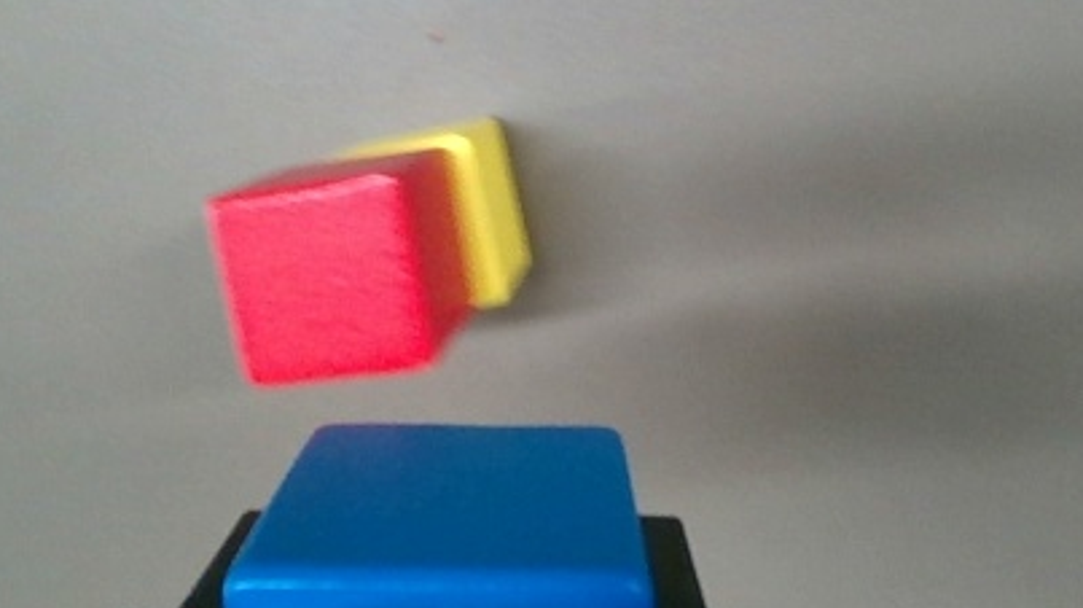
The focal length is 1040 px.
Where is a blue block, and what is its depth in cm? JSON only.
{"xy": [442, 595], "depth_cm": 12.0}
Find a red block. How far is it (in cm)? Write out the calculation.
Location: (342, 256)
Opposite edges: (223, 290), (461, 250)
Apparent size = sqrt((461 - 223)**2 + (290 - 250)**2) = 241 px
Real size ~ 6.2 cm
Distance from the camera = focal length * real size / apparent size = 1040 * 6.2 / 241 = 26.8 cm
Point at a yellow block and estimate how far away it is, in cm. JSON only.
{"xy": [479, 162], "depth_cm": 30.4}
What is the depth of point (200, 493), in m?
0.377
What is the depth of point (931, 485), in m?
0.337
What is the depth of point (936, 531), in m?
0.339
